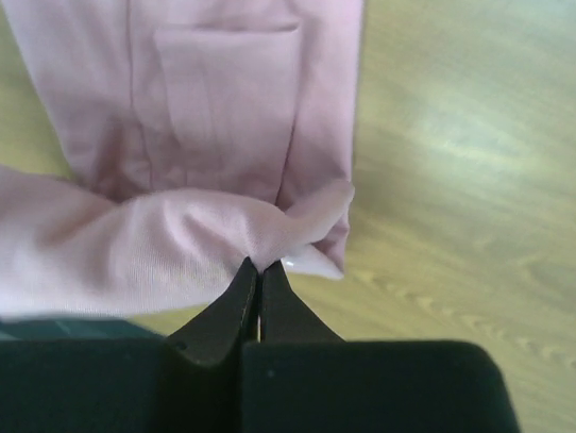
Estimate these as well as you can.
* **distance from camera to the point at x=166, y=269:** 165 mm
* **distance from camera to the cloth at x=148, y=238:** 168 mm
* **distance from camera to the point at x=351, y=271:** 335 mm
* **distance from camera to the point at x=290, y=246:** 155 mm
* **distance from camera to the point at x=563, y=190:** 260 mm
